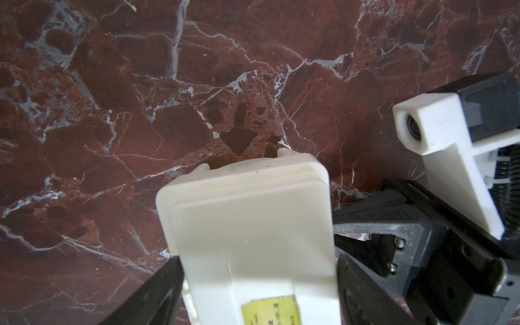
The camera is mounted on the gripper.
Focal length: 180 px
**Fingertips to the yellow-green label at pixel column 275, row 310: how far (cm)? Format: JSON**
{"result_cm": 2.1}

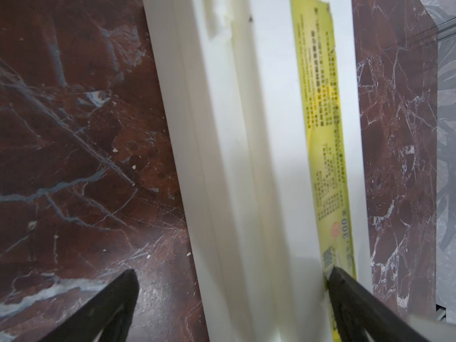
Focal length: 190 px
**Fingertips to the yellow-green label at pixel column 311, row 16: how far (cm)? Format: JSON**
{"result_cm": 12.3}

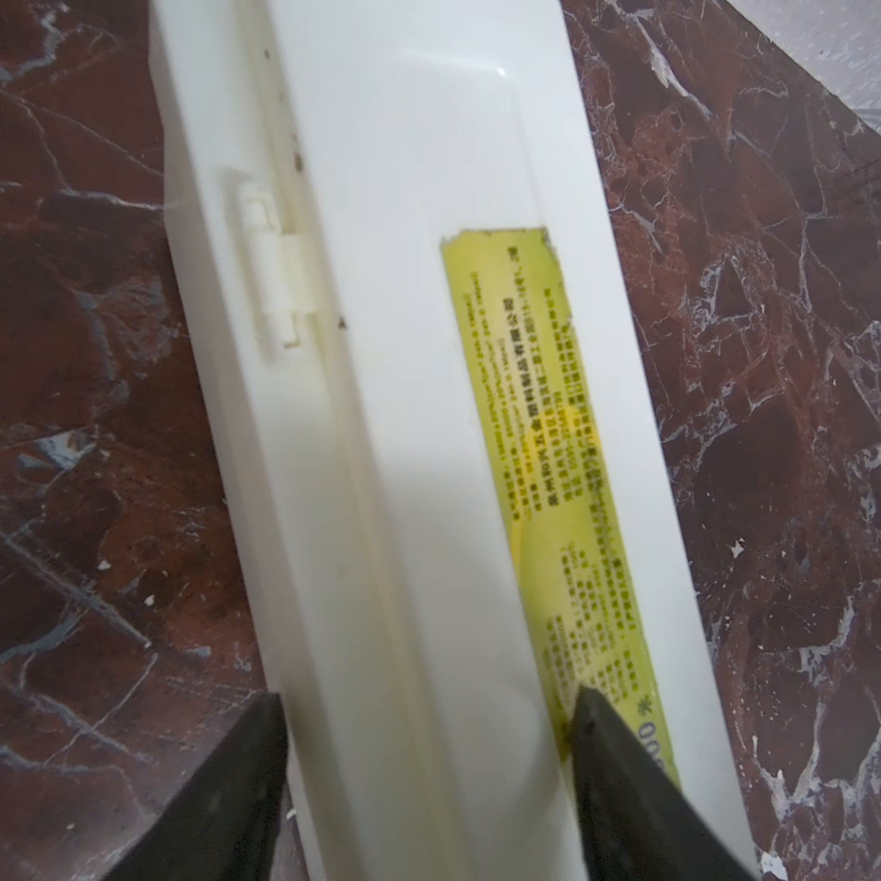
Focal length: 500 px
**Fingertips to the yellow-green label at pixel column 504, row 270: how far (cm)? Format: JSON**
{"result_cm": 8.4}

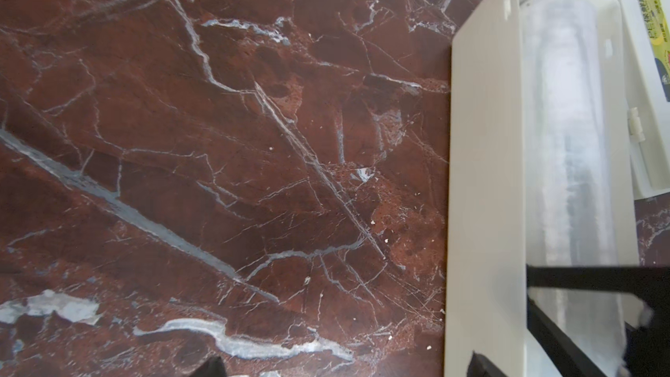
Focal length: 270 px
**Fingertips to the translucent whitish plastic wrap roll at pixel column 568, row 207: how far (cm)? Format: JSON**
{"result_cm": 17.9}

